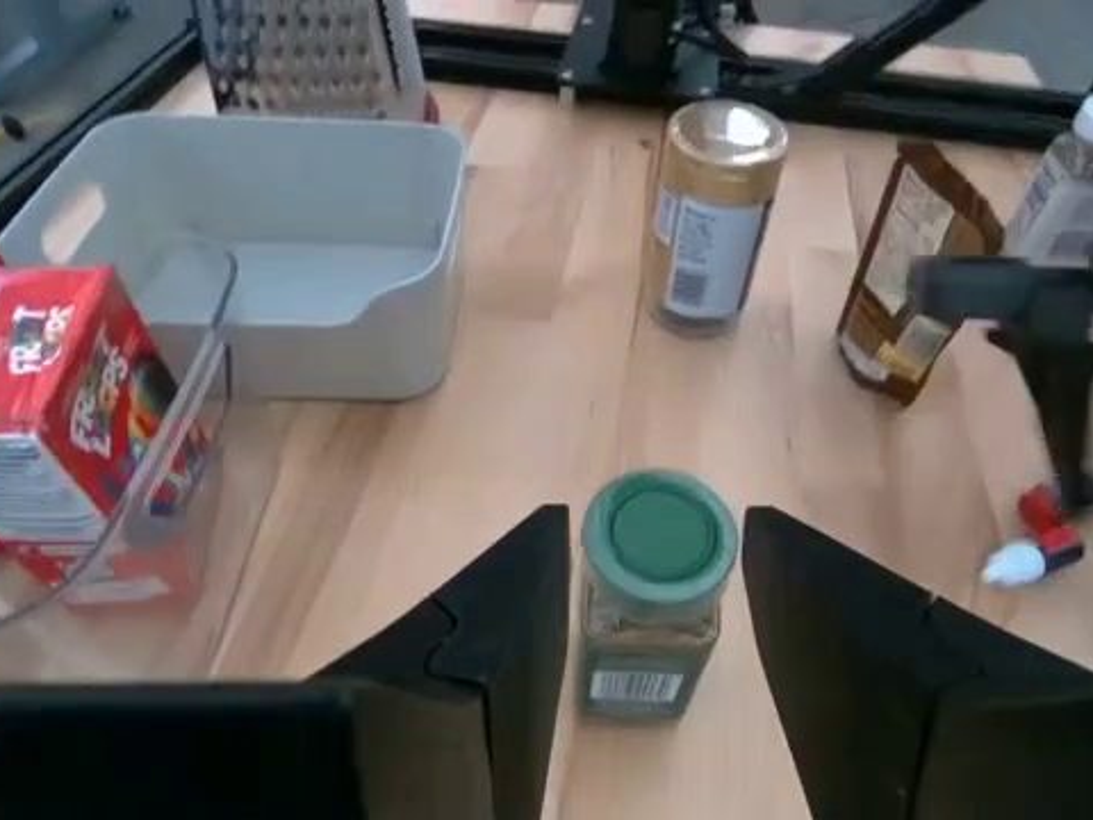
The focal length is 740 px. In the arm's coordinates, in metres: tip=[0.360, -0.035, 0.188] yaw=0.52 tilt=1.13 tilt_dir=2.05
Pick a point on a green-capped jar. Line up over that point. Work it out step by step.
Green-capped jar: at (654, 591)
Going straight down, the gripper lands: below the image
Offset right in the image ≈ 0.012 m
Offset up in the image ≈ 0.044 m
Image right, in the arm's axes = (cos(yaw), sin(yaw)) = (cos(0.52), sin(0.52)) = (0.868, 0.497)
Image up, in the arm's axes = (-sin(yaw), cos(yaw)) = (-0.497, 0.868)
Move = offset right × image right + offset up × image up = 0.012 × (0.868, 0.497) + 0.044 × (-0.497, 0.868) = (-0.011, 0.044) m
Goal = tip + move = (0.360, -0.035) + (-0.011, 0.044) = (0.349, 0.009) m
Length of the move = √((-0.011)² + 0.044²) = 0.045 m
Lined up before moving (within 0.02 m)? 0.045 ≥ 0.02, so no
